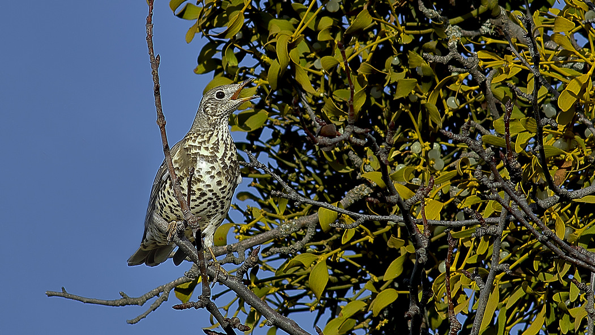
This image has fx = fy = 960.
What's the grasp width for the bird (cm)? Reply in plain English.
=> Measured across, the bird comes to 8.8 cm.
I want to know how far the bird is from the camera. (Unit: cm) Reply in plain English.
=> The bird appears at a camera distance of 109.3 cm.
